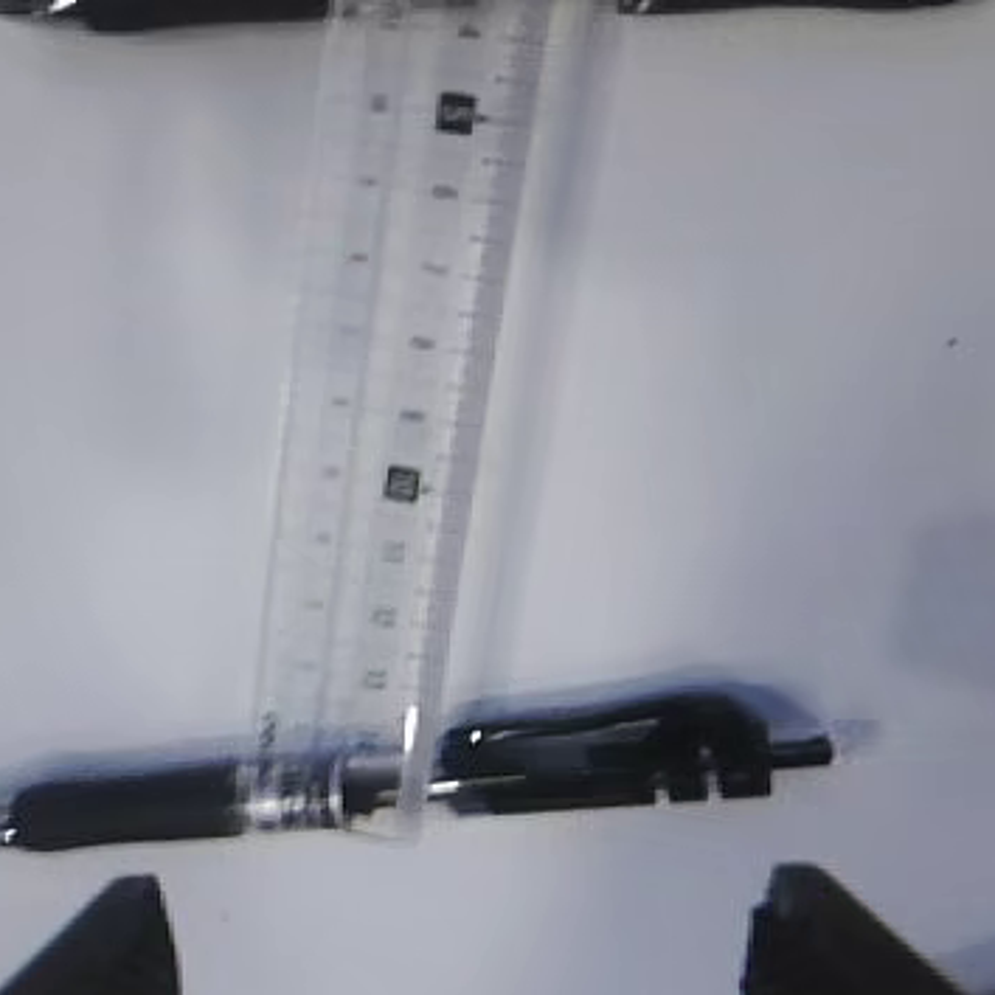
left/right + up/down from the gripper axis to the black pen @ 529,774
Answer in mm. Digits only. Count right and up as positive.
+13, -34
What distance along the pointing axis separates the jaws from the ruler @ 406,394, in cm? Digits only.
10.1
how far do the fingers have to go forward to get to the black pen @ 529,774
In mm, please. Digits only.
80
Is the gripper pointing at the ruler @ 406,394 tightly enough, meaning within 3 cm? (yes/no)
Yes.
